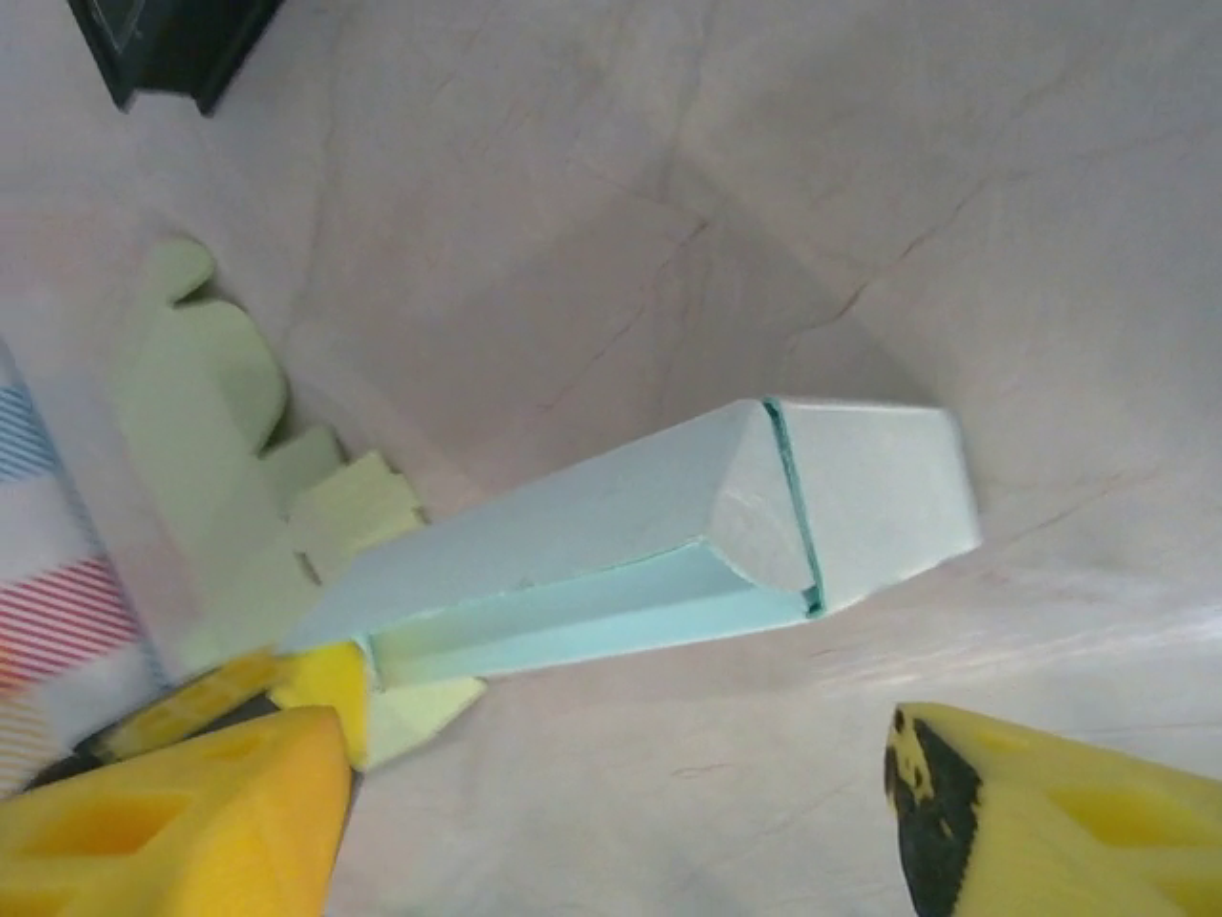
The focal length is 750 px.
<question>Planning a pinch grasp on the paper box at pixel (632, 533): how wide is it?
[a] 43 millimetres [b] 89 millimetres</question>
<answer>[a] 43 millimetres</answer>
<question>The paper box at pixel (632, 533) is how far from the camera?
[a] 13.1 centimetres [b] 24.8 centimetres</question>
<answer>[a] 13.1 centimetres</answer>
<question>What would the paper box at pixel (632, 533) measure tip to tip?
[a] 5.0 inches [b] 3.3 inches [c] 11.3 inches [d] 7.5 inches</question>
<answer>[d] 7.5 inches</answer>
